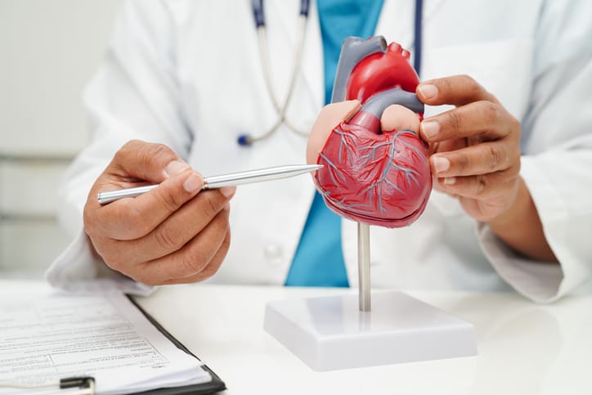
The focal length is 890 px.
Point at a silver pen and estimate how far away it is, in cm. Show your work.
Position in the image: (222, 181)
Endpoints: (97, 197), (321, 166)
Span in pixels = √((321 − 97)² + (197 − 166)²) = 226 px
Real span ≈ 13.2 cm
Distance = focal length × real span ÷ span in pixels = 890 × 13.2 ÷ 226 = 52.0 cm
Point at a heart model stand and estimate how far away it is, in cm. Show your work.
Position in the image: (365, 316)
Endpoints: (345, 42), (370, 365)
Span in pixels = √((370 − 345)² + (365 − 42)²) = 324 px
Real span ≈ 20.1 cm
Distance = focal length × real span ÷ span in pixels = 890 × 20.1 ÷ 324 = 55.2 cm
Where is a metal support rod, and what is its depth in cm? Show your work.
Position in the image: (363, 267)
Endpoints: (362, 223), (365, 311)
Span in pixels = √((365 − 362)² + (311 − 223)²) = 88 px
Real span ≈ 5.7 cm
Distance = focal length × real span ÷ span in pixels = 890 × 5.7 ÷ 88 = 57.6 cm
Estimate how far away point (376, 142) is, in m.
0.530
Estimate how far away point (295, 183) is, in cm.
76.6
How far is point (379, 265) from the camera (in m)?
0.746
